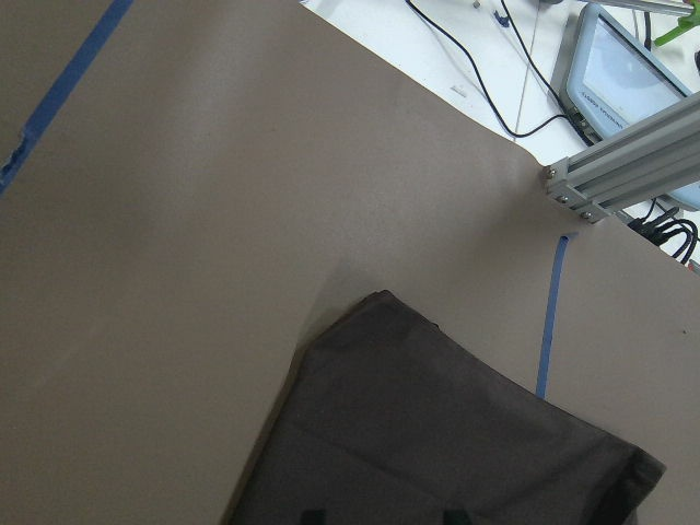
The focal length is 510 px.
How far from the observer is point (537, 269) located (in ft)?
1.468

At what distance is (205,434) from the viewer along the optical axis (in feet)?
0.949

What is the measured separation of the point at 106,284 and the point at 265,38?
8.40 inches

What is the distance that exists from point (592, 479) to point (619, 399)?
0.265ft

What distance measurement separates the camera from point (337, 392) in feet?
1.083

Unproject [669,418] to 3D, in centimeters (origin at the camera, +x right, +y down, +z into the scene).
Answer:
(30.3, 14.5, 48.1)

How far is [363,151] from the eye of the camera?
0.392 meters

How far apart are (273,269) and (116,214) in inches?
3.91

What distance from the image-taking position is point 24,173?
28.0 centimetres

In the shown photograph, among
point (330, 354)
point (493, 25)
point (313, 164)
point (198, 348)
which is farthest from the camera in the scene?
point (493, 25)

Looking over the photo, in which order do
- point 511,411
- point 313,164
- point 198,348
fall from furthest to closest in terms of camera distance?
point 511,411 → point 313,164 → point 198,348

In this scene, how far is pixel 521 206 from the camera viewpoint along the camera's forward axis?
457mm

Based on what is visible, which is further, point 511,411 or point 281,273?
point 511,411

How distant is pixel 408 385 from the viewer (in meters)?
0.356

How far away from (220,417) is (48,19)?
0.857 feet

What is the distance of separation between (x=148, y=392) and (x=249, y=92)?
21.1 cm

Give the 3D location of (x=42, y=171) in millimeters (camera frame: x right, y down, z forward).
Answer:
(-173, -53, 284)

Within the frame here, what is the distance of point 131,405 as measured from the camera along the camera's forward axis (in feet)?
0.905

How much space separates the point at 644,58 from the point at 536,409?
0.653m

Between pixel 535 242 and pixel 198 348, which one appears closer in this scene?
pixel 198 348

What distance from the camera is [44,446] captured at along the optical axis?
25.3 centimetres

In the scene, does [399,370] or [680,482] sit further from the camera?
[680,482]

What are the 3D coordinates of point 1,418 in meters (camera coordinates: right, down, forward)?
(-0.171, 0.075, 0.248)
